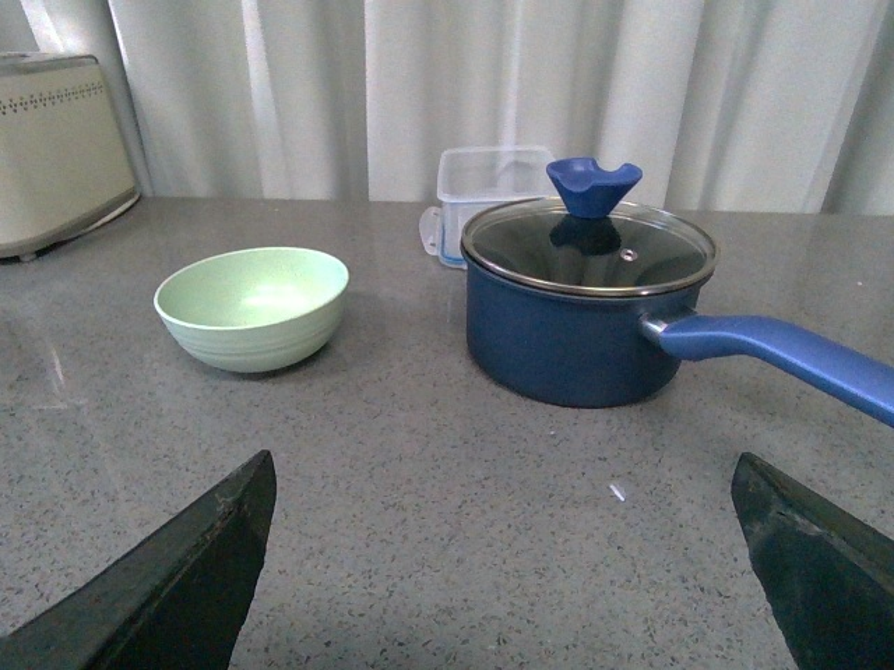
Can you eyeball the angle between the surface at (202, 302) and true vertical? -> 26 deg
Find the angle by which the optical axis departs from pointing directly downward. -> 60 deg
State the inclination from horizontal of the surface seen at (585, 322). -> 85 deg
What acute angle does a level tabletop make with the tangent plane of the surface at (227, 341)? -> 79 deg
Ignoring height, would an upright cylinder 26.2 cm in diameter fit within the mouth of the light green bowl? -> no
